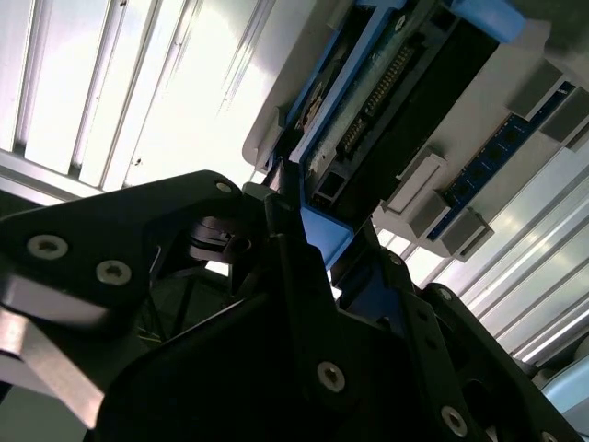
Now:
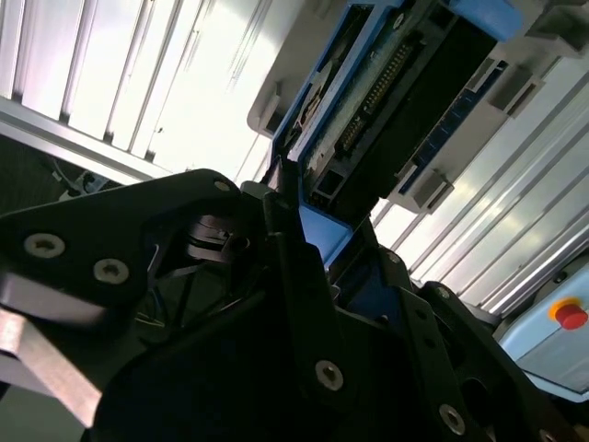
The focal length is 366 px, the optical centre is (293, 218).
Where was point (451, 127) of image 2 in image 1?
[495, 162]
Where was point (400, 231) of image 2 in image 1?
[424, 275]
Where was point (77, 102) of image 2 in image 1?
[35, 129]
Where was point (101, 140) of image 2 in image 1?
[66, 175]
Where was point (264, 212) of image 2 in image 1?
on the gripper
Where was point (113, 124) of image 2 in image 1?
[80, 156]
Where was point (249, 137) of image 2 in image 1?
[246, 172]
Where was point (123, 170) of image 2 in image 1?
hidden
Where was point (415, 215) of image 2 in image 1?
[443, 259]
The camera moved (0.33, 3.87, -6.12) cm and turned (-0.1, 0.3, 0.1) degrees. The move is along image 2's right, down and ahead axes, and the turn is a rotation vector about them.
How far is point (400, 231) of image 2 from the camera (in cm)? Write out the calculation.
In image 1: (424, 275)
Lens distortion: small
Corrected for the turn = (424, 275) rotated by (0.1, -0.3, -0.1) degrees = (422, 274)
Parallax in y = 274 - 231 = 43 px
Pixels from centre = 274 - 218 = 56 px
Depth = (focal length * move down - pixels from centre * move ahead) / parallax = (366 * 3.87 - 56 * (-6.12)) / 43 = (1416.42 - (-342.72)) / 43 = 1759.14 / 43 = 40.9 cm
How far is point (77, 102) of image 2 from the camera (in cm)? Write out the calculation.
In image 1: (35, 129)
Lens distortion: small
Corrected for the turn = (35, 129) rotated by (0.1, -0.3, -0.1) degrees = (32, 128)
Parallax in x = 32 - 77 = -45 px
Pixels from centre = 32 - 293 = -261 px
Depth = (focal length * move right - pixels from centre * move ahead) / parallax = (366 * 0.33 - (-261) * (-6.12)) / (-45) = (120.78 - 1597.32) / (-45) = -1476.54 / (-45) = 32.8 cm
